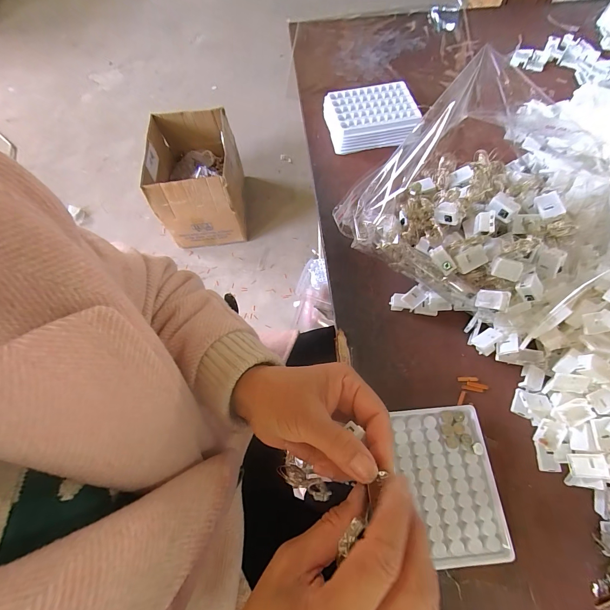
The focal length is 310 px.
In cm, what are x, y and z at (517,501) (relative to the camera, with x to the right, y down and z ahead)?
(20.3, 18.6, 28.2)

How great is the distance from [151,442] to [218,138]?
1.307 meters

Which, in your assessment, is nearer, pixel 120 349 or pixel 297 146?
pixel 120 349

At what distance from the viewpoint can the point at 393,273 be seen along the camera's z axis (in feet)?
1.241

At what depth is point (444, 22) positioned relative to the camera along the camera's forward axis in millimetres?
615

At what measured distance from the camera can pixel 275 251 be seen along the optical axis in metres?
1.287

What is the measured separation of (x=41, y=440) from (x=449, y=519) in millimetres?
310

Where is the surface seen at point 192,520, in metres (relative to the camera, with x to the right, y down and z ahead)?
(-0.070, 0.136, 0.200)

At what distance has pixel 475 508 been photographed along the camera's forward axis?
0.899ft

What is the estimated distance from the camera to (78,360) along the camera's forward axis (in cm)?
19.5

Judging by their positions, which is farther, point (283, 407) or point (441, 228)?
point (441, 228)

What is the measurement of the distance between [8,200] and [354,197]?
274 millimetres

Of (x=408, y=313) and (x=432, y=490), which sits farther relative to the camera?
(x=408, y=313)

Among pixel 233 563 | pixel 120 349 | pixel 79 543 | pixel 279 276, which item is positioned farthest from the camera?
pixel 279 276

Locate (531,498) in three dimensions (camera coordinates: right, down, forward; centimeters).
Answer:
(21.8, 18.5, 28.3)

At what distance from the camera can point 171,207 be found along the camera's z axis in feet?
3.687

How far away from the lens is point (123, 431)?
202mm

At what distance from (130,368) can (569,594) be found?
0.403m

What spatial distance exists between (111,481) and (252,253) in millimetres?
1133

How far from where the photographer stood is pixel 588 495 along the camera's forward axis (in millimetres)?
278

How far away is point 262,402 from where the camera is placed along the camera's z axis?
8.87 inches

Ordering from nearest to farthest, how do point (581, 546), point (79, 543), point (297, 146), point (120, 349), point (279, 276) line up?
1. point (79, 543)
2. point (120, 349)
3. point (581, 546)
4. point (279, 276)
5. point (297, 146)

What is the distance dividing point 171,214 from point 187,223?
0.058 meters
